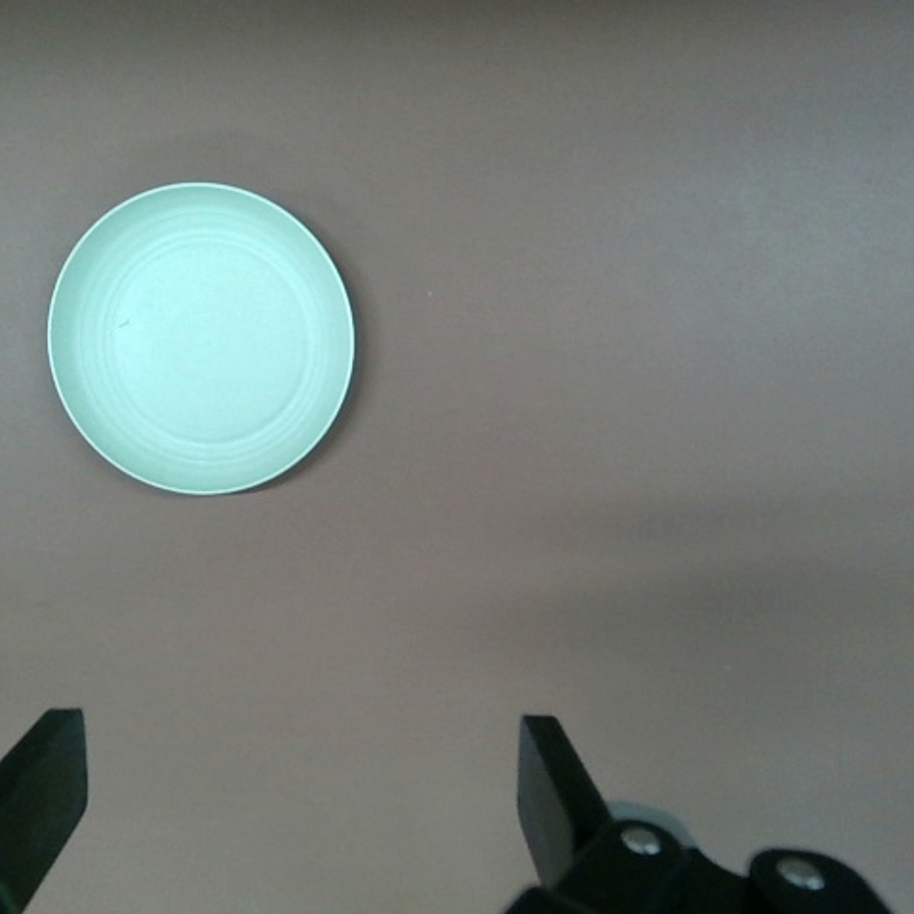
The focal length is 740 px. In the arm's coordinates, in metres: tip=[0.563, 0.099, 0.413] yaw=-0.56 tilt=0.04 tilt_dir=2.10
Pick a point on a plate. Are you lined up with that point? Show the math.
Plate: pixel (202, 343)
Where the gripper would land: (357, 484)
Gap right in the picture ~ -0.116 m
Gap up in the picture ~ 0.110 m
Picture right, in the arm's axes = (cos(yaw), sin(yaw)) = (cos(-0.56), sin(-0.56)) = (0.847, -0.531)
Picture up, in the arm's axes = (-sin(yaw), cos(yaw)) = (0.531, 0.847)
Move = gap right * picture right + gap up * picture up = -0.116 * (0.847, -0.531) + 0.110 * (0.531, 0.847) = (-0.040, 0.155) m
Goal = tip + move = (0.563, 0.099) + (-0.040, 0.155) = (0.523, 0.254) m
Length of the move = sqrt((-0.040)**2 + 0.155**2) = 0.160 m
Lined up (within 0.02 m)? 0.160 >= 0.02, so no
